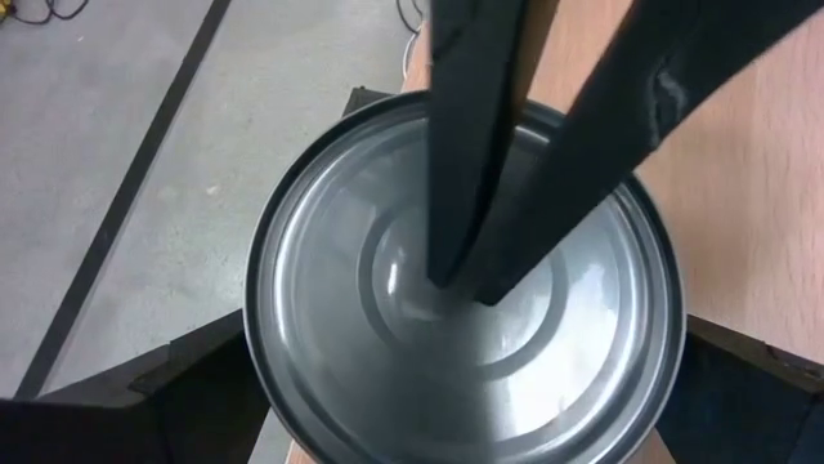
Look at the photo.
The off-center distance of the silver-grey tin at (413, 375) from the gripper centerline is 1.0 cm to the left.
